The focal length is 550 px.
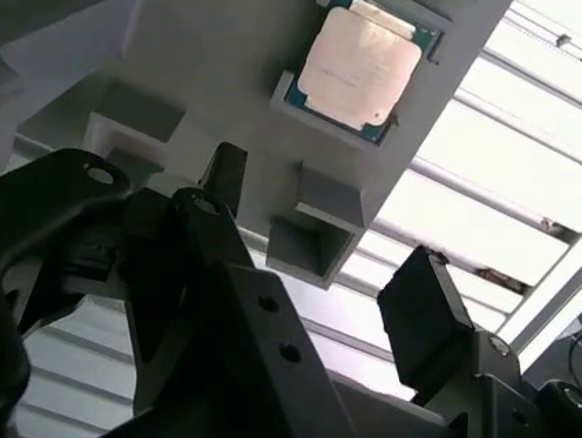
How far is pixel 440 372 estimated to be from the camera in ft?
0.39

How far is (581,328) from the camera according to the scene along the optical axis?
1.35 m

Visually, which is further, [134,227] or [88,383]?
[88,383]

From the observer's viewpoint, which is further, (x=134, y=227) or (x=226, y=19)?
(x=226, y=19)

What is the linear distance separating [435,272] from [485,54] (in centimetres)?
15.2

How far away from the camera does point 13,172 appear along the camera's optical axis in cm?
9.5

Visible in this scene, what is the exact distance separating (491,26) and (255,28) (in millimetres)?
102

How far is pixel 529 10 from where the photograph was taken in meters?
0.24

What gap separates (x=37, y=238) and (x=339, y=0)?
6.94 inches

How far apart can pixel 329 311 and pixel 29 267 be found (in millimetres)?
253

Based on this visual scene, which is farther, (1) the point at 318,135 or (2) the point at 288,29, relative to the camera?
(1) the point at 318,135

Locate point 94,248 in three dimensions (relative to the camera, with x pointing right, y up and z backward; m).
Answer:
(-0.036, -0.005, -0.100)

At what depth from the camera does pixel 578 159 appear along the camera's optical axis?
27.3cm

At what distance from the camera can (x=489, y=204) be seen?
0.29 meters

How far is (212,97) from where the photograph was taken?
257 mm

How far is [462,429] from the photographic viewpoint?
91 millimetres

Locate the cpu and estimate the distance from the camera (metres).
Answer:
(359, 64), 0.232 metres

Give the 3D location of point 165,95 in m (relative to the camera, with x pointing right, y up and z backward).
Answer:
(-0.059, 0.057, -0.258)
